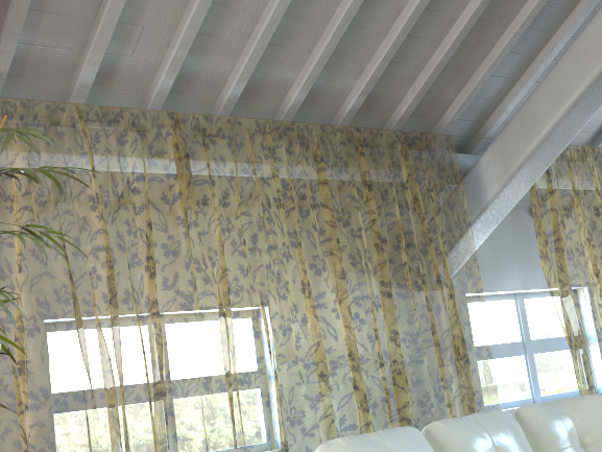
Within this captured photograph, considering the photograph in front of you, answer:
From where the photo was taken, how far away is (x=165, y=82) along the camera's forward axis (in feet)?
16.3

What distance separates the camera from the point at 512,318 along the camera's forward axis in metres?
7.60

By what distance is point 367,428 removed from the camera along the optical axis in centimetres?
1310

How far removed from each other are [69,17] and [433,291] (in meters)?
7.25

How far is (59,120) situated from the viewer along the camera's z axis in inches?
405

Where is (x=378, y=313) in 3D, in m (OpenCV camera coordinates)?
(0.83, 0.94, 9.86)

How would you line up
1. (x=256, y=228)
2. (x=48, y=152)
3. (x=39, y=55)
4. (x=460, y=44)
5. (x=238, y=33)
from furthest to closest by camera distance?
(x=256, y=228), (x=48, y=152), (x=460, y=44), (x=238, y=33), (x=39, y=55)

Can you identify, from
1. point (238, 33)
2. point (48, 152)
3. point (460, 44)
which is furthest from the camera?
point (48, 152)

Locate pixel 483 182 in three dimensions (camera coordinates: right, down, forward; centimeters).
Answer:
(125, -30, 625)

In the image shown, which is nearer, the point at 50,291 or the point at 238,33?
the point at 238,33

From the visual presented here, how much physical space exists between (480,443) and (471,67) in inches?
129

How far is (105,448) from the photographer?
9.36 m

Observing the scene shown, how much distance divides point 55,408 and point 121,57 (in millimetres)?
5526

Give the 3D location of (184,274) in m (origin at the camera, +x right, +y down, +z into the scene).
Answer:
(-1.27, 0.52, 10.18)

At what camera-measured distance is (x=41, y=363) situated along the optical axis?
375 inches

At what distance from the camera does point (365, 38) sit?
17.5 feet

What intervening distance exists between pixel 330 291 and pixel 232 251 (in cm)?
120

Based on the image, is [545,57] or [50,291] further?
[50,291]

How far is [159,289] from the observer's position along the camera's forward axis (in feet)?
33.5

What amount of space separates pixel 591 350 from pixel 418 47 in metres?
7.87

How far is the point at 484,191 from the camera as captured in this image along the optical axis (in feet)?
20.5

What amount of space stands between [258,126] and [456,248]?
9.43 feet
